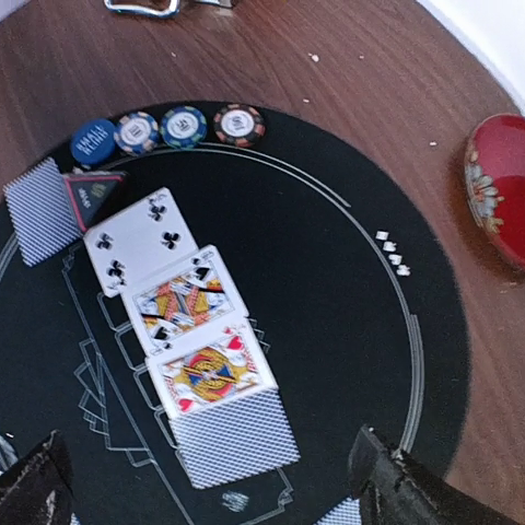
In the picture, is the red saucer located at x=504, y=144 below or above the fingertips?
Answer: above
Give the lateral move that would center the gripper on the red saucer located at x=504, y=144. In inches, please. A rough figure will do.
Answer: right 11 inches
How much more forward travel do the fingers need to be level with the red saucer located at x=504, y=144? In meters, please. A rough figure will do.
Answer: 0.22 meters
